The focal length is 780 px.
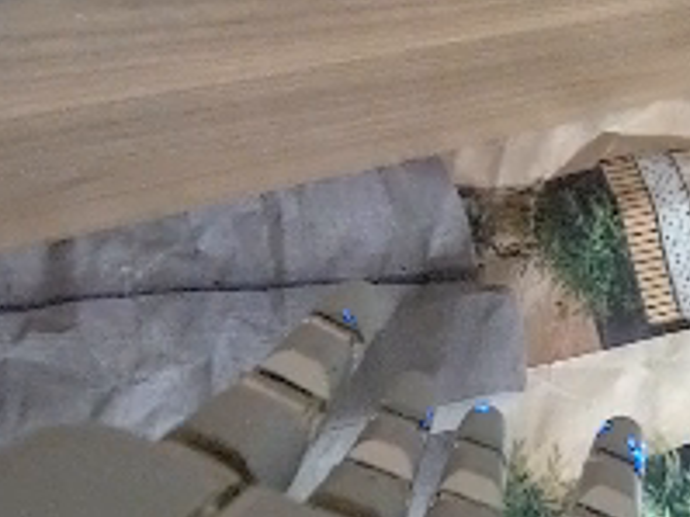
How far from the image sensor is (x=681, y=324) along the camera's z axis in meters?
0.514

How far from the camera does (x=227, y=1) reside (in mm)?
293

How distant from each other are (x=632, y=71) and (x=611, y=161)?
0.267 feet

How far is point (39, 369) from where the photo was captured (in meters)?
0.484

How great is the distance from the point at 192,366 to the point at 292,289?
0.074 m

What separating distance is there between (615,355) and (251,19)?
31.9cm

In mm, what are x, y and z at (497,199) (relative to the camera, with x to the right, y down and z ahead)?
(106, -37, 528)

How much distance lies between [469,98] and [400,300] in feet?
0.446

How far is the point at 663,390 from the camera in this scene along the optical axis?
0.501 meters

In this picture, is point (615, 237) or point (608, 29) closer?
point (608, 29)

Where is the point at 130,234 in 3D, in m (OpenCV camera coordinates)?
(-0.119, -0.010, 0.504)

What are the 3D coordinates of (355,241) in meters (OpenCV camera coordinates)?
(0.011, -0.009, 0.524)

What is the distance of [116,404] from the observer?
19.03 inches

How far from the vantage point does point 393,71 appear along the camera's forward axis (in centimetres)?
38.2

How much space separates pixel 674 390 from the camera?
502 mm

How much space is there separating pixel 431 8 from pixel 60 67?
0.138m

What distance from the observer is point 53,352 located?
487 mm

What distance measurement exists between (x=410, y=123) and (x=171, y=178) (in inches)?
5.16

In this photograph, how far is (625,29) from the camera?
41.1 cm
